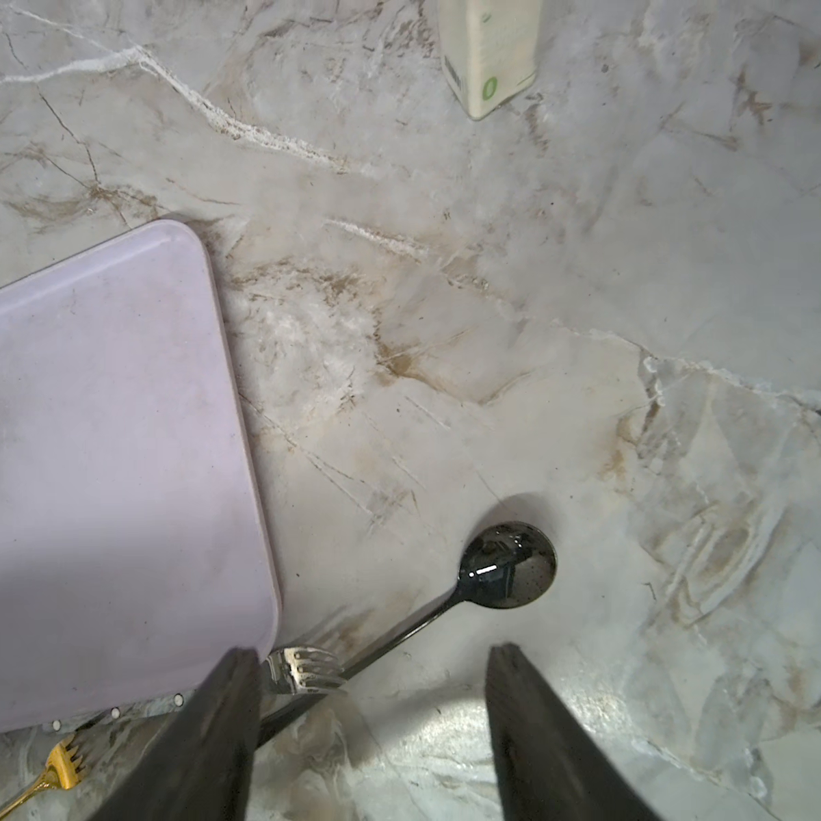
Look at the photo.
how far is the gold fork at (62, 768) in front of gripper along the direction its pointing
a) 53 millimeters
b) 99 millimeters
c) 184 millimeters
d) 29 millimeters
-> b
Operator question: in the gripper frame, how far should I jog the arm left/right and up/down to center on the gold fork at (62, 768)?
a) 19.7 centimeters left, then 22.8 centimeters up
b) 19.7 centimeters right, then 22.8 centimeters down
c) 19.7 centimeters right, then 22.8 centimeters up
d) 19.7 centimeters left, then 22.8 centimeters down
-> d
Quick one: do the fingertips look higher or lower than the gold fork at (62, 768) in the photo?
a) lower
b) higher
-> b
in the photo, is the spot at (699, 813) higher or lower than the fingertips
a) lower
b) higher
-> a
